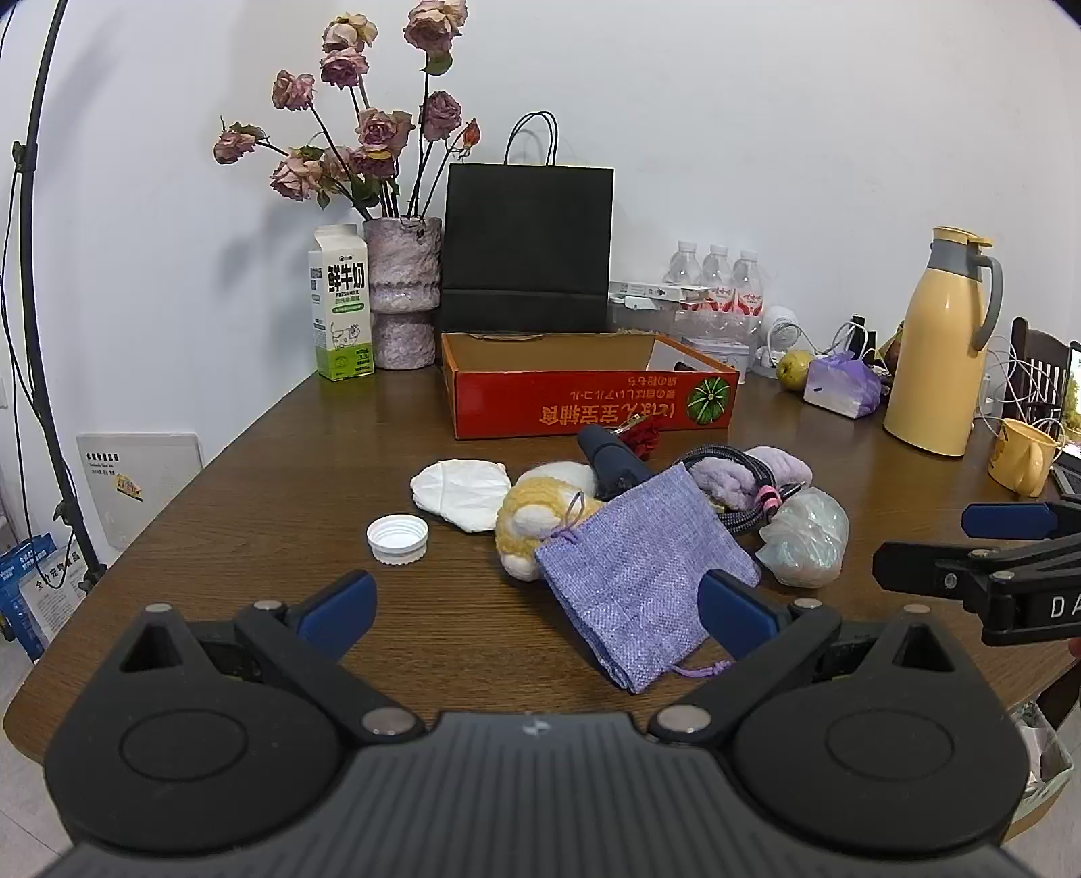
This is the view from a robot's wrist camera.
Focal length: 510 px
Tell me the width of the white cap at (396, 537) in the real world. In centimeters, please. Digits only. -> 4.0
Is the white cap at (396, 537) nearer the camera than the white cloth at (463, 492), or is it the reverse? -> white cap
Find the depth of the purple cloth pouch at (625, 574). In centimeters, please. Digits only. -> 25.5
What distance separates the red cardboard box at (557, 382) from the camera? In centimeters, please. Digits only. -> 50.5
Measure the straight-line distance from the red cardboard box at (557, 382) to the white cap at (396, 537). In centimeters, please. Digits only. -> 25.2
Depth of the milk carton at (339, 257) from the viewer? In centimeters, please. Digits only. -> 65.0
